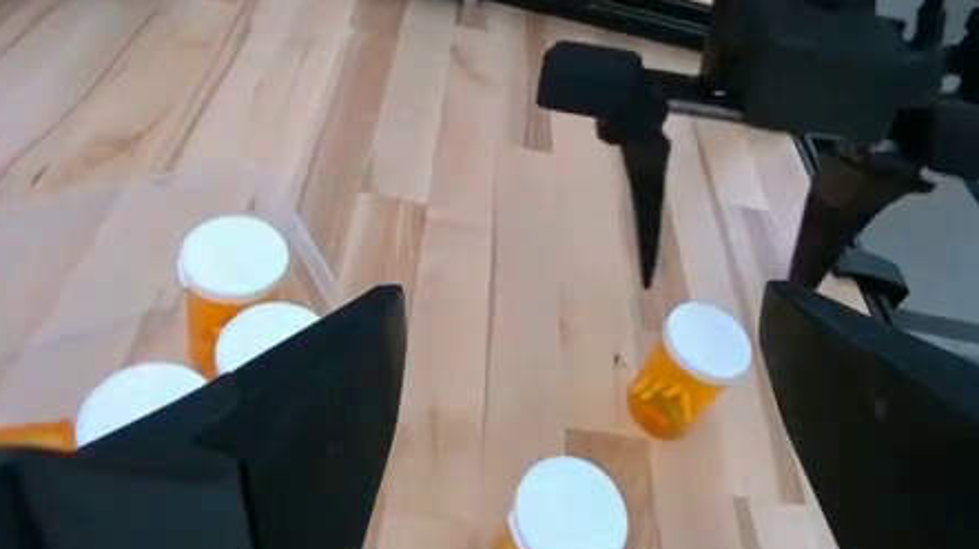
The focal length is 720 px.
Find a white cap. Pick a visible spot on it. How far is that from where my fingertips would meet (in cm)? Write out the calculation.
Where the fingertips would meet: at (592, 315), depth ~ 11.0 cm
White cap: at (233, 264), depth ~ 31.0 cm
Forward = object depth - fingertip depth = 31.0 - 11.0 = 20.0 cm
Right of the fingertips ~ -13.7 cm
Down from the fingertips ~ 1.3 cm
Total distance = sqrt(forward**2 + right**2 + down**2) = sqrt(20.0**2 + (-13.7)**2 + 1.3**2) = 24.3 cm
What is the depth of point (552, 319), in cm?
42.8
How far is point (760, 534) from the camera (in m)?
0.361
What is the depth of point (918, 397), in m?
0.069
